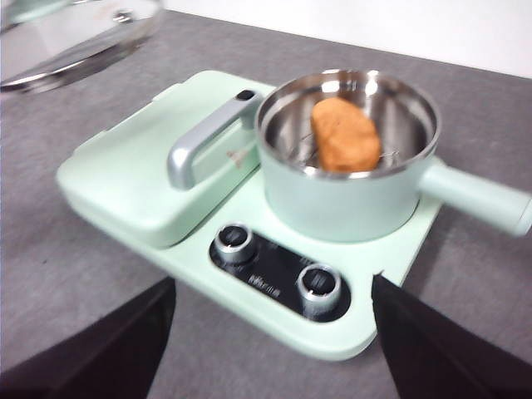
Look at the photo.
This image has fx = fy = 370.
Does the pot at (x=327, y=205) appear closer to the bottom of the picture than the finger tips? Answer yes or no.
no
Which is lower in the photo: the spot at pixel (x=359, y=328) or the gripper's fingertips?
the spot at pixel (x=359, y=328)
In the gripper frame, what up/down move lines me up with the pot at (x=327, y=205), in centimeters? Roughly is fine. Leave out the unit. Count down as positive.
4
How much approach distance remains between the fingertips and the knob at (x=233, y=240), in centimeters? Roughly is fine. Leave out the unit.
19
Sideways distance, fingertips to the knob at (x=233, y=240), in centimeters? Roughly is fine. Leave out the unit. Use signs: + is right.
-3
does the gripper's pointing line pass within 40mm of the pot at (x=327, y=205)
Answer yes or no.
no
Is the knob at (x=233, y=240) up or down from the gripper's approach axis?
down
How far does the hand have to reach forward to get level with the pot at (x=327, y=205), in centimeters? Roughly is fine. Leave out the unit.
18
